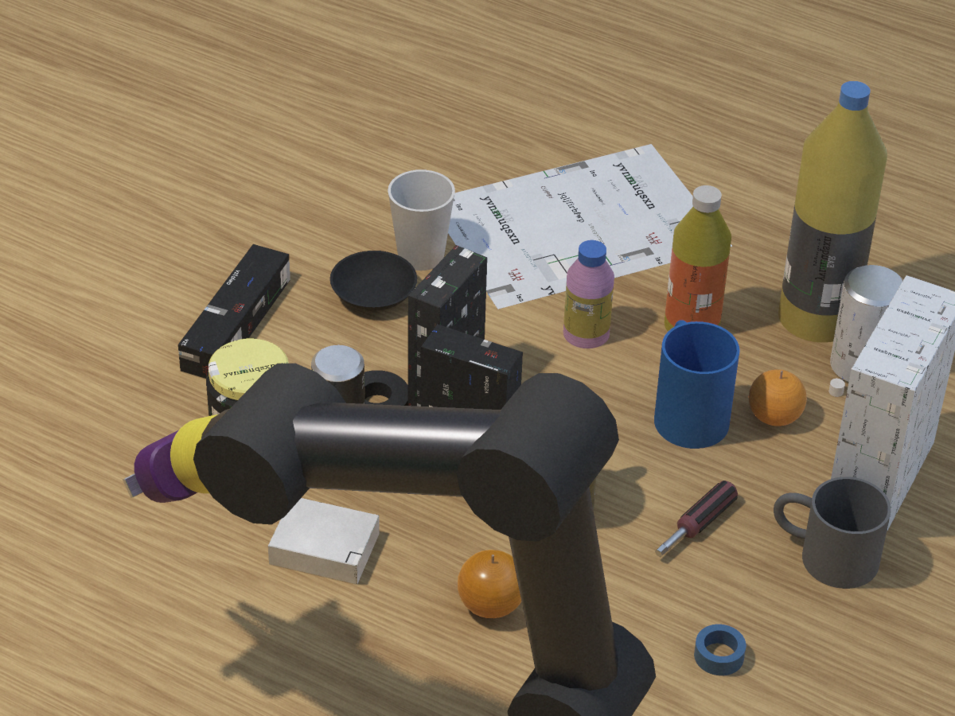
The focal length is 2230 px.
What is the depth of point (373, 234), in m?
2.587
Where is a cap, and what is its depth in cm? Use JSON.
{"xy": [836, 387], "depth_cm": 239.4}
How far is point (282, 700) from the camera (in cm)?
208.1
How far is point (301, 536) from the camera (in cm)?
219.7
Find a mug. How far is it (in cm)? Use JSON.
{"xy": [840, 530], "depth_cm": 214.9}
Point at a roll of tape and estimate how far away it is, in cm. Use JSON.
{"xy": [716, 661], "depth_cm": 210.3}
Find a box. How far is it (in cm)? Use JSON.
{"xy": [325, 540], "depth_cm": 219.3}
